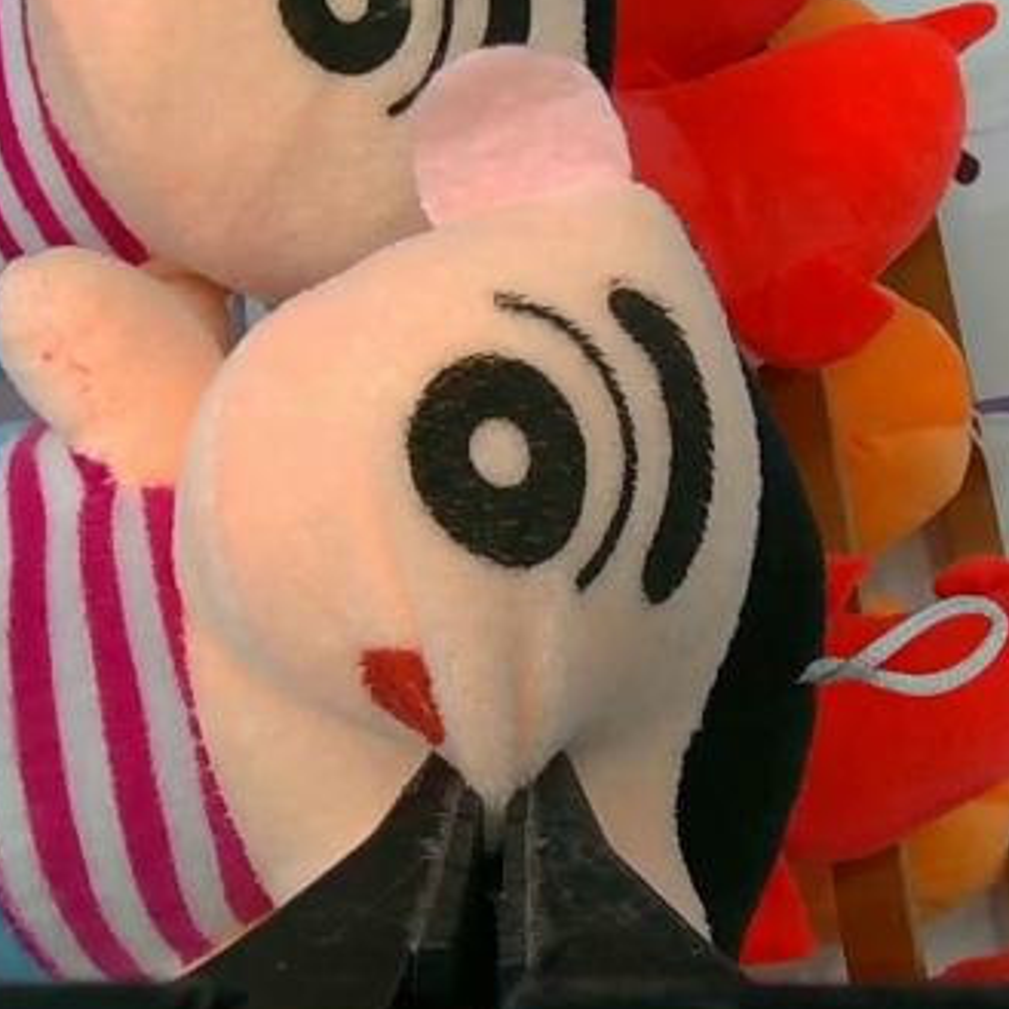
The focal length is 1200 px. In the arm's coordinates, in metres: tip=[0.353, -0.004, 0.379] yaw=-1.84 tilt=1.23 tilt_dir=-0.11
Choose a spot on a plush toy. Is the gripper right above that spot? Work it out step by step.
Plush toy: at (130, 69)
Going straight down, the gripper lands at: (503, 761)
Error right in the picture ≈ -0.056 m
Error up in the picture ≈ 0.110 m
Picture right, in the arm's axes = (cos(yaw), sin(yaw)) = (cos(-1.84), sin(-1.84)) = (-0.266, -0.964)
Picture up, in the arm's axes = (-sin(yaw), cos(yaw)) = (0.964, -0.266)
Move = error right × picture right + error up × picture up = -0.056 × (-0.266, -0.964) + 0.110 × (0.964, -0.266) = (0.121, 0.025) m
Target = tip + move = (0.353, -0.004) + (0.121, 0.025) = (0.474, 0.021) m
Distance to move = √(0.121² + 0.025²) = 0.124 m
Lined up (within 0.02 m)? 0.124 ≥ 0.02, so no
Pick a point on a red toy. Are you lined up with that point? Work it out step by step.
Red toy: at (805, 161)
Going straight down, the gripper lands at: (503, 761)
Error right in the picture ≈ 0.020 m
Error up in the picture ≈ 0.185 m
Picture right, in the arm's axes = (cos(yaw), sin(yaw)) = (cos(-1.84), sin(-1.84)) = (-0.266, -0.964)
Picture up, in the arm's axes = (-sin(yaw), cos(yaw)) = (0.964, -0.266)
Move = error right × picture right + error up × picture up = 0.020 × (-0.266, -0.964) + 0.185 × (0.964, -0.266) = (0.173, -0.068) m
Target = tip + move = (0.353, -0.004) + (0.173, -0.068) = (0.526, -0.072) m
Distance to move = √(0.173² + (-0.068)²) = 0.186 m
Lined up (within 0.02 m)? 0.186 ≥ 0.02, so no
